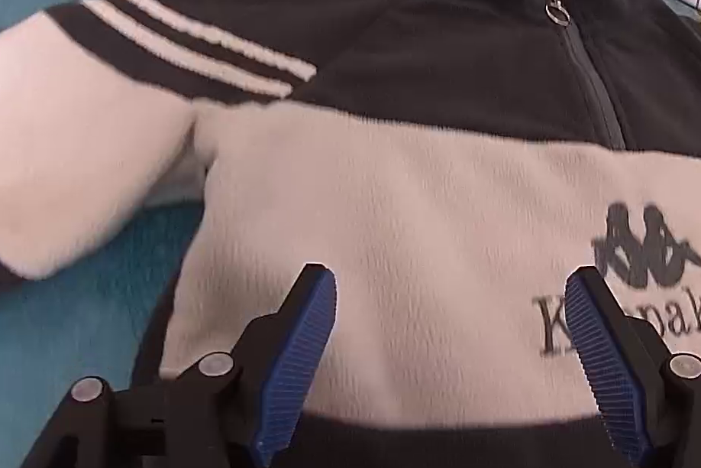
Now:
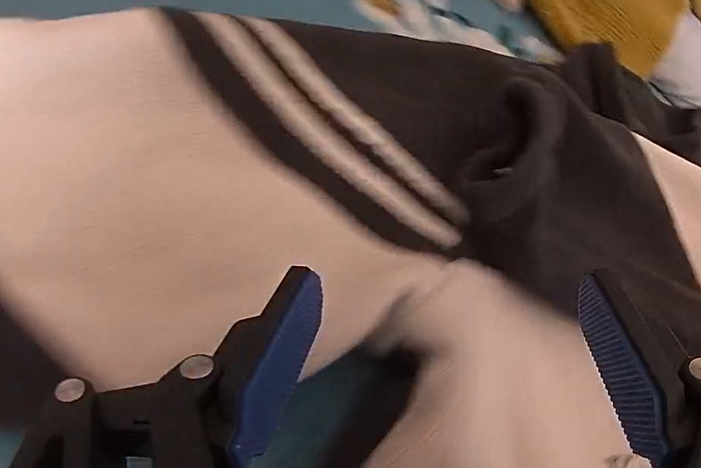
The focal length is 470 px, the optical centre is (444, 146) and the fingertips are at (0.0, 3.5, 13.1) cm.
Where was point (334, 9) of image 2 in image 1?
out of view
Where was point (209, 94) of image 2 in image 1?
[87, 53]
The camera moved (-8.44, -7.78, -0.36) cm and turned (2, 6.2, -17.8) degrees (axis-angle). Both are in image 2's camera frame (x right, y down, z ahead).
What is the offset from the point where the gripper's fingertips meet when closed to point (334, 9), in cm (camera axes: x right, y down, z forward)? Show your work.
Same point in image 1: out of view, so can't triangulate
Depth by eye ≈ 26.2 cm
Right of the camera ≈ -6.5 cm
Down from the camera ≈ -8.0 cm
Offset = (right, down, depth) - fingertips = (-6.5, -8.0, 26.2) - (0.0, 3.5, 13.1) = (-6.5, -11.5, 13.1) cm
If I closed now, would that point be between the fingertips? no
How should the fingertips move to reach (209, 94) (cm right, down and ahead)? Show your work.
Same point in image 1: (87, 53)
Lens distortion: too large to triangulate
Depth by eye ≈ 17.3 cm
Right of the camera ≈ -9.5 cm
Down from the camera ≈ -2.1 cm
Offset = (right, down, depth) - fingertips = (-9.5, -2.1, 17.3) - (0.0, 3.5, 13.1) = (-9.5, -5.6, 4.2) cm
If I closed now, would that point be between the fingertips? no
